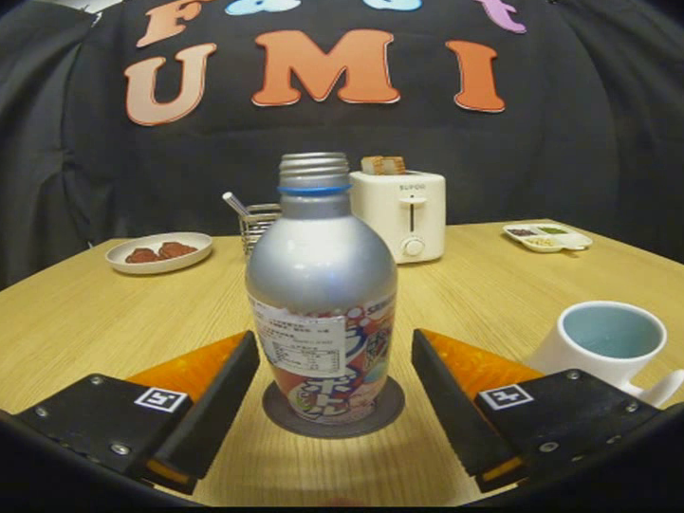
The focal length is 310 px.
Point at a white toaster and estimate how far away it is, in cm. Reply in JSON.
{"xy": [403, 212], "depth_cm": 40.2}
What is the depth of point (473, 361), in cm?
10.6
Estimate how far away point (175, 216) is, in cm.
82.3
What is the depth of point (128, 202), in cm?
82.7
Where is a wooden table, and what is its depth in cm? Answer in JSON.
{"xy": [90, 321], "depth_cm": 27.4}
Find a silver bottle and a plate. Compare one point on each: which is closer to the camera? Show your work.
Silver bottle: pixel (323, 293), depth ≈ 11.2 cm
Plate: pixel (158, 252), depth ≈ 51.0 cm
Comparison: 11.2 < 51.0
Closer to the camera: silver bottle
